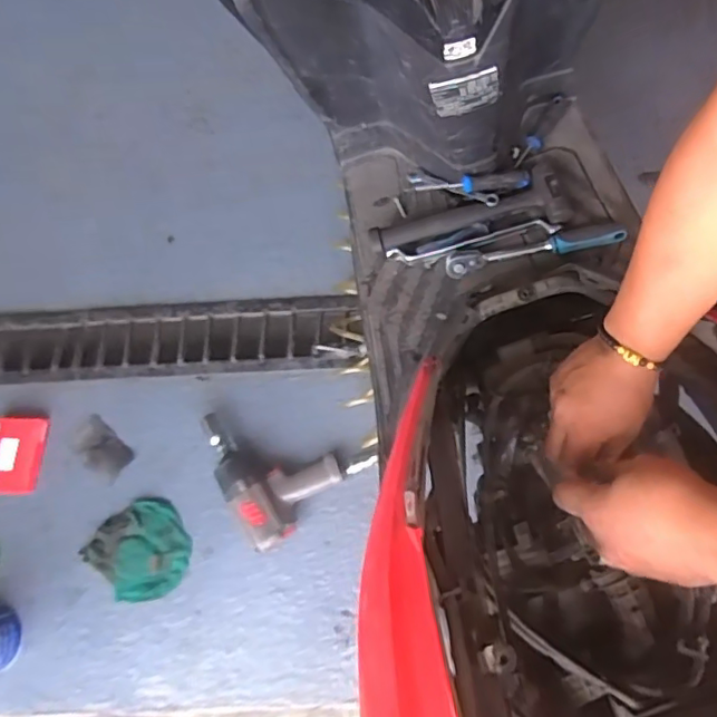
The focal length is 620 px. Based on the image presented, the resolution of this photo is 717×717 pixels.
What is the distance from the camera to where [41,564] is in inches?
49.20

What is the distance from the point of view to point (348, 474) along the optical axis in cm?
113.6

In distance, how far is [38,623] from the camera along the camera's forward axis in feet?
4.064

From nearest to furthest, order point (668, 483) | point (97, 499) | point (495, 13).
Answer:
point (668, 483), point (495, 13), point (97, 499)

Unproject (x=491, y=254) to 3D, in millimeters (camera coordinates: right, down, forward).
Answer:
(178, -141, 802)

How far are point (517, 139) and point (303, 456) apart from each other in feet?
2.149

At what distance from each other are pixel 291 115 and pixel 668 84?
0.803 metres

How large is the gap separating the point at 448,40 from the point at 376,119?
0.878ft

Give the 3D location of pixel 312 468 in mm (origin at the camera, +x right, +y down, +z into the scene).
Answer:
(-65, 171, 1137)

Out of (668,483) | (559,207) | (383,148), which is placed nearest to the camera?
(668,483)

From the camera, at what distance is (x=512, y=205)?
0.807m

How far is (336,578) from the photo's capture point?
1.143 m

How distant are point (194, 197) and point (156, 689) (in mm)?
864

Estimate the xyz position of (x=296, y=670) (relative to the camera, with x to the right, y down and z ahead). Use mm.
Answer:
(-82, 474, 1133)

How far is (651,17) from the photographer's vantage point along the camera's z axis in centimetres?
112.7

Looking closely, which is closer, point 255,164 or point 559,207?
point 559,207

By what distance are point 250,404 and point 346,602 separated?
0.365 meters

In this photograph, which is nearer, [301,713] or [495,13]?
[495,13]

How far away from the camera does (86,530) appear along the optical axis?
123.0 cm

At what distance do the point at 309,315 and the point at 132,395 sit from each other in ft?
1.103

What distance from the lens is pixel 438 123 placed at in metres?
0.727

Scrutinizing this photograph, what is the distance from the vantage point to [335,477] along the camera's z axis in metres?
1.133

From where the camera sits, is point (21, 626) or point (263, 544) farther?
point (21, 626)
